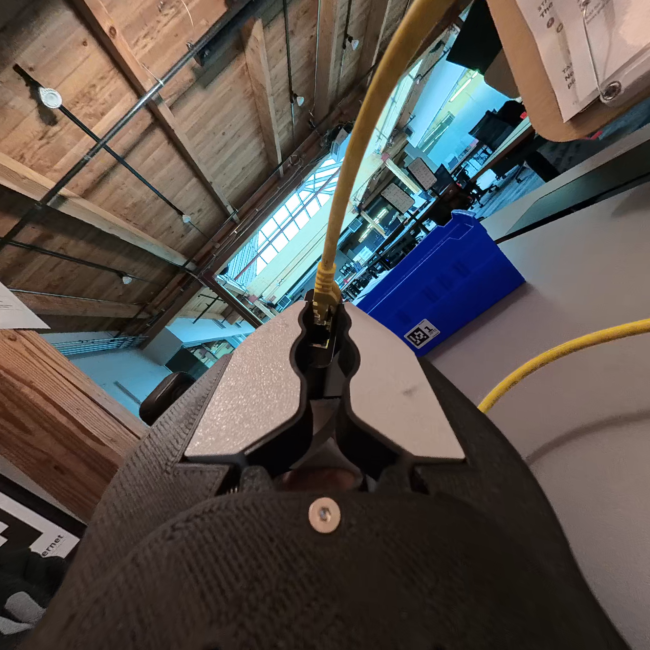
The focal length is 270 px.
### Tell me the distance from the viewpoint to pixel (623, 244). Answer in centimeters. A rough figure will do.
24 cm

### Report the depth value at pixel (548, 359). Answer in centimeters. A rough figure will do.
18 cm

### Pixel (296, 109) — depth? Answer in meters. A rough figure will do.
4.59 m

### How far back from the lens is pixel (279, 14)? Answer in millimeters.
3080 mm

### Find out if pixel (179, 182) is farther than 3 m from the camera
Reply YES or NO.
YES

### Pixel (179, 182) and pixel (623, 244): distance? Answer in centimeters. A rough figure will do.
457 cm

